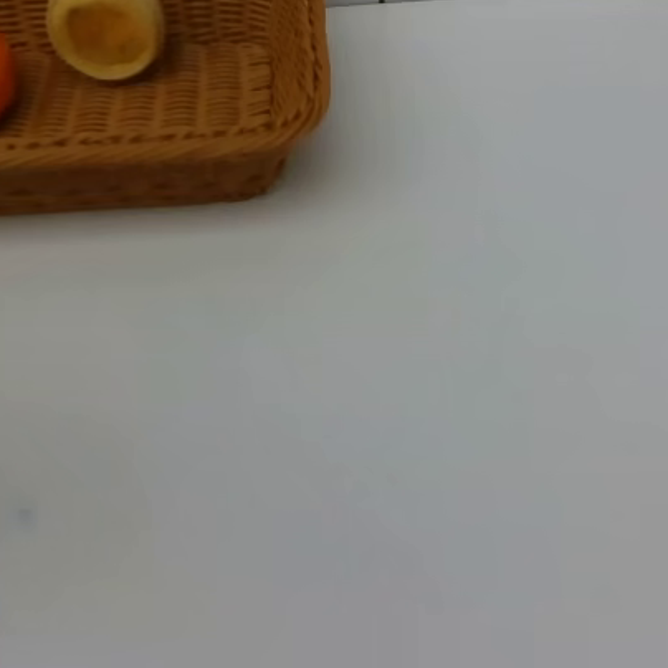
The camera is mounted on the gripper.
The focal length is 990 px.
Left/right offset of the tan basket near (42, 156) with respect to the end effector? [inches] For the tan basket: 5.4 inches to the left.
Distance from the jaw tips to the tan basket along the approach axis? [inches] 14.3 inches forward.
